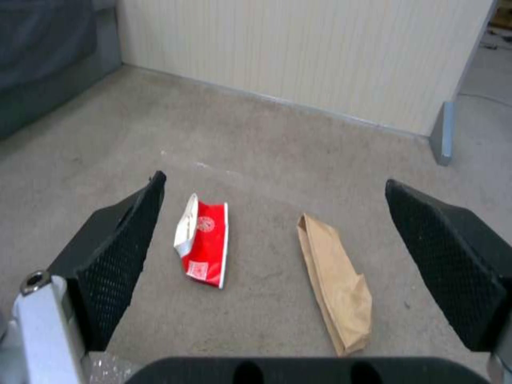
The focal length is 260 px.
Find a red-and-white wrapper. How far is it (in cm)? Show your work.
Position in the image: (201, 230)
Endpoints: (196, 280), (207, 205)
Apparent size = sqrt((207 - 196)^2 + (280 - 205)^2) = 76 px
Physical size: about 14.7 cm
Distance from the camera = focal length * physical size / apparent size = 260 * 14.7 / 76 = 50.3 cm
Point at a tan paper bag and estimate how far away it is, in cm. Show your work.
Position in the image: (342, 294)
Endpoints: (313, 288), (355, 273)
Apparent size = sqrt((355 - 313)^2 + (288 - 273)^2) = 45 px
Physical size: about 7.7 cm
Distance from the camera = focal length * physical size / apparent size = 260 * 7.7 / 45 = 44.5 cm
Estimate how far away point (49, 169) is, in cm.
63.1
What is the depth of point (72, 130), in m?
0.75
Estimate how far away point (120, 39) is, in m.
1.04
